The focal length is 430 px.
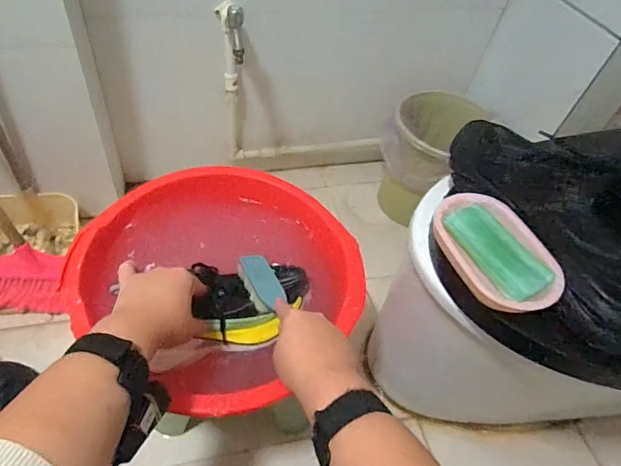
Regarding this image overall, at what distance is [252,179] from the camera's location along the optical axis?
25.77 inches

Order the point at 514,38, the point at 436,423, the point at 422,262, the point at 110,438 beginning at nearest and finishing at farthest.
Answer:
the point at 110,438 < the point at 422,262 < the point at 436,423 < the point at 514,38

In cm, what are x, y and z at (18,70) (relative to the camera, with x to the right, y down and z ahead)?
(-54.0, -30.1, 72.7)

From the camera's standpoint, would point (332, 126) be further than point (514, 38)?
Yes

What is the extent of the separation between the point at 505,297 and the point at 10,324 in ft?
2.942

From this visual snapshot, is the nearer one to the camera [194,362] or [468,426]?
[194,362]

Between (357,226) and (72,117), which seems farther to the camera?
(357,226)

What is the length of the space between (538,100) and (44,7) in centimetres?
100.6

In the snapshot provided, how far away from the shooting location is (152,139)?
41.03 inches

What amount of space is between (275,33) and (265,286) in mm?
625

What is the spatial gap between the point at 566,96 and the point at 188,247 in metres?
0.800

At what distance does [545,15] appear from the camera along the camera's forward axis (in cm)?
91.4

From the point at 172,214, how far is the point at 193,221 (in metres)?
0.034

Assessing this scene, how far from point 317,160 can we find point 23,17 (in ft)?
2.355

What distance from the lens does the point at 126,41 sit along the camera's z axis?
2.748ft

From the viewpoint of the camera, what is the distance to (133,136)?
1014mm

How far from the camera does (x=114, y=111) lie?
93.9 cm

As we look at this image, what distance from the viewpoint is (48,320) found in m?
0.824

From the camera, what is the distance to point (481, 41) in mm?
1052

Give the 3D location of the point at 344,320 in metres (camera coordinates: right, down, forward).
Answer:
(0.039, 0.108, 0.555)

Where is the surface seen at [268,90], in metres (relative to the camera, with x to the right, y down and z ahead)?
(-0.107, -0.350, 1.027)

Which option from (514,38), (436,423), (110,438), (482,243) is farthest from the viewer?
(514,38)

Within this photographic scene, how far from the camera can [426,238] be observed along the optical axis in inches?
22.69
